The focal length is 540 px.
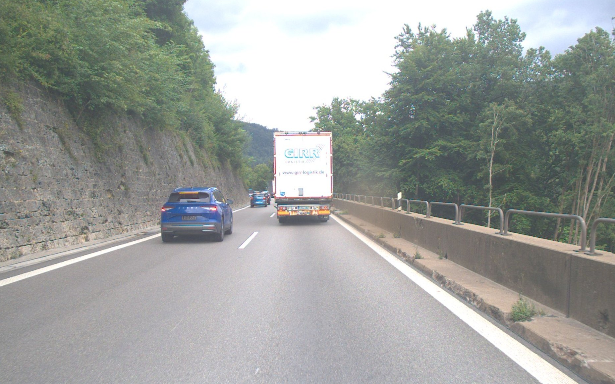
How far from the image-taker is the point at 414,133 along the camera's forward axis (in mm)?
55922

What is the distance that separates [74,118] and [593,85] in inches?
1499

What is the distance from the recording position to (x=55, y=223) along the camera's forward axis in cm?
1397

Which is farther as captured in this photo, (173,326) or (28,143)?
(28,143)

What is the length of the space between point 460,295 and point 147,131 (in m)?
21.4

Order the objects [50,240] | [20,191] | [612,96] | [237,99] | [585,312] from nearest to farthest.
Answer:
[585,312] → [20,191] → [50,240] → [612,96] → [237,99]

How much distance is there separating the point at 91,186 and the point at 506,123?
41.3 meters

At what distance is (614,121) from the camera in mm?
40250

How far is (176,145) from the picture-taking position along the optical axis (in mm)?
32565

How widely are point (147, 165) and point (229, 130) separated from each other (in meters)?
25.3

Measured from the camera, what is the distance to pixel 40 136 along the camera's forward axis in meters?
14.6

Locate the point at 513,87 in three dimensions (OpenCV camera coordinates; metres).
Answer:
(19.62, -9.50, 50.96)

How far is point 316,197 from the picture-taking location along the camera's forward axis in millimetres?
22633

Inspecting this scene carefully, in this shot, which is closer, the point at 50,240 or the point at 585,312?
the point at 585,312

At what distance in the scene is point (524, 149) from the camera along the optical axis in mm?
53289

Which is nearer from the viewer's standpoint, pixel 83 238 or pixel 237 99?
pixel 83 238

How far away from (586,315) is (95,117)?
1752 cm

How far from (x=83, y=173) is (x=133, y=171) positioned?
5.55 m

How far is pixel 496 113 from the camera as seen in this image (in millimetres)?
49624

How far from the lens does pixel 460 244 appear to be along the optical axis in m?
10.3

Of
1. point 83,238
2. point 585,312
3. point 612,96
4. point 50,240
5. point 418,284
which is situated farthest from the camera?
point 612,96

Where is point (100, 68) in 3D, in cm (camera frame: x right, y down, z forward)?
(-669, -379, 1729)

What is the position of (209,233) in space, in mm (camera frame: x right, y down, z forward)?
(-2694, 1097, 14709)
